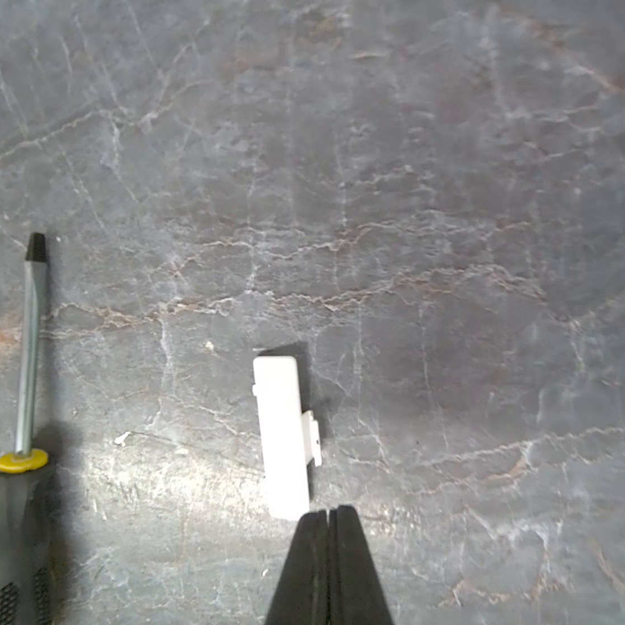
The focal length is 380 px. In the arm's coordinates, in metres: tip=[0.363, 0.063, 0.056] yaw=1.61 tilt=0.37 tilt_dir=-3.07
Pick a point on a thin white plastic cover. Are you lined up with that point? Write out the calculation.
Thin white plastic cover: at (288, 429)
Where the gripper would land: (331, 460)
Offset right in the picture ≈ -0.016 m
Offset up in the picture ≈ 0.012 m
Picture right, in the arm's axes = (cos(yaw), sin(yaw)) = (cos(1.61), sin(1.61)) = (-0.039, 0.999)
Picture up, in the arm's axes = (-sin(yaw), cos(yaw)) = (-0.999, -0.039)
Move = offset right × picture right + offset up × picture up = -0.016 × (-0.039, 0.999) + 0.012 × (-0.999, -0.039) = (-0.011, -0.016) m
New position = tip + move = (0.363, 0.063) + (-0.011, -0.016) = (0.352, 0.047) m
Length of the move = √((-0.011)² + (-0.016)²) = 0.019 m
Lined up (within 0.02 m)? 0.019 < 0.02, so yes
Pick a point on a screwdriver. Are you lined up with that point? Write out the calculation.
Screwdriver: at (8, 616)
Where the gripper would land: (331, 460)
Offset right in the picture ≈ -0.109 m
Offset up in the picture ≈ -0.045 m
Picture right, in the arm's axes = (cos(yaw), sin(yaw)) = (cos(1.61), sin(1.61)) = (-0.039, 0.999)
Picture up, in the arm's axes = (-sin(yaw), cos(yaw)) = (-0.999, -0.039)
Move = offset right × picture right + offset up × picture up = -0.109 × (-0.039, 0.999) + (-0.045) × (-0.999, -0.039) = (0.049, -0.107) m
New position = tip + move = (0.363, 0.063) + (0.049, -0.107) = (0.412, -0.044) m
Length of the move = √(0.049² + (-0.107)²) = 0.118 m
Lined up (within 0.02 m)? 0.118 ≥ 0.02, so no
